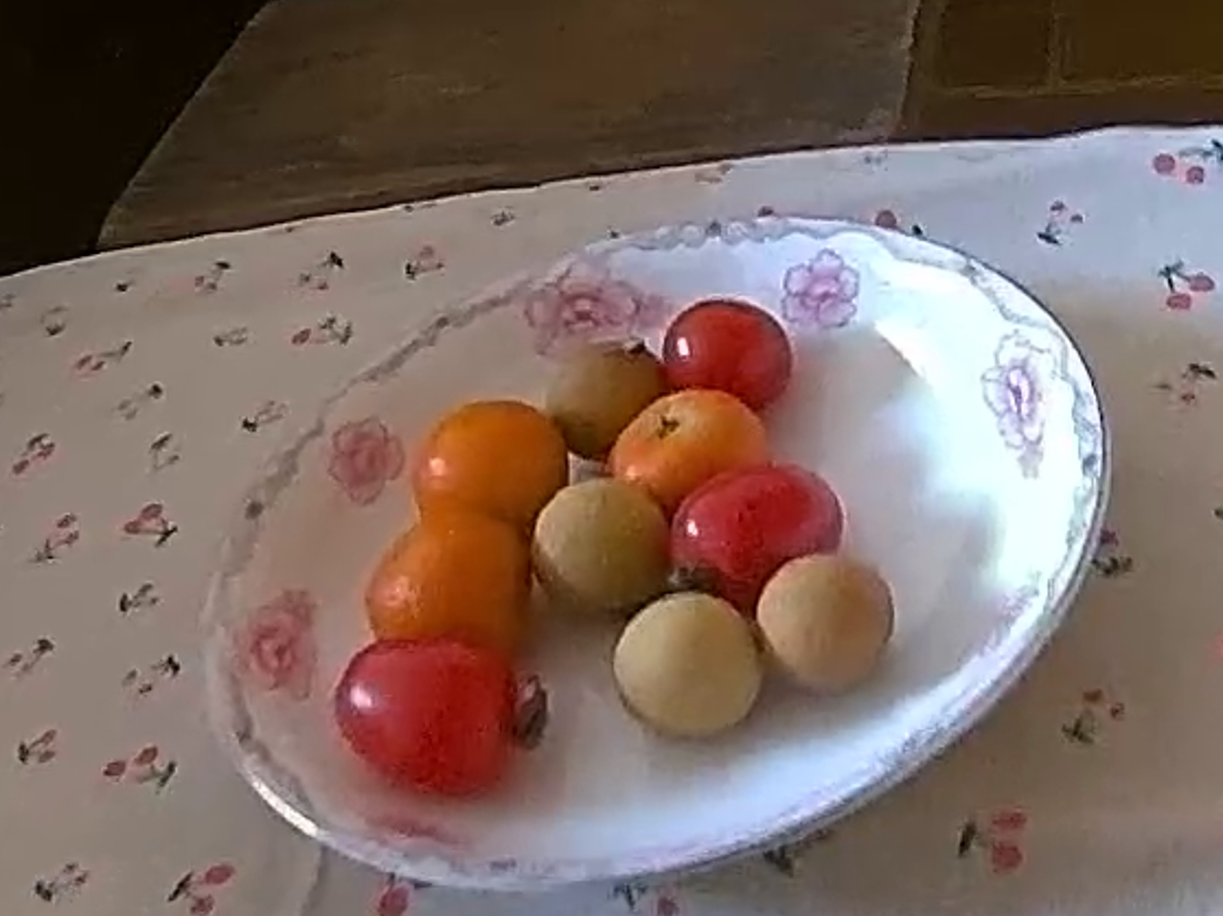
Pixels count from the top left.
(1) Would sliding the tomato @ (428, 711) a little rightward in the image bring it nearer to the round brown fruit @ (829, 612)? Format: JSON
Solution: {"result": "yes"}
(2) Would moving the tomato @ (428, 711) leftward in the camera view bring it horizontally closer to the round brown fruit @ (829, 612)? Format: JSON
Solution: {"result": "no"}
